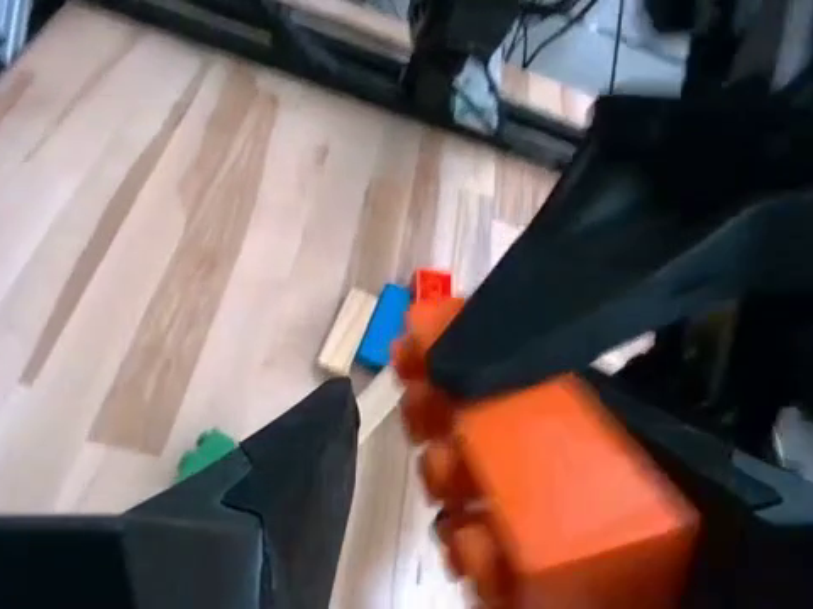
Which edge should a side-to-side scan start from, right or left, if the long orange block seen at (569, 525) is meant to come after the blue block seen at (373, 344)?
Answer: Left
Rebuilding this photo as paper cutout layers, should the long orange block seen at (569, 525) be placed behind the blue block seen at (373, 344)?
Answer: No
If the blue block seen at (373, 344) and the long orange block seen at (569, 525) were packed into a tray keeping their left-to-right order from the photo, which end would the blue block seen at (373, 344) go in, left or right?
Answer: Left
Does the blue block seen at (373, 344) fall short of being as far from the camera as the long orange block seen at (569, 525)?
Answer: No
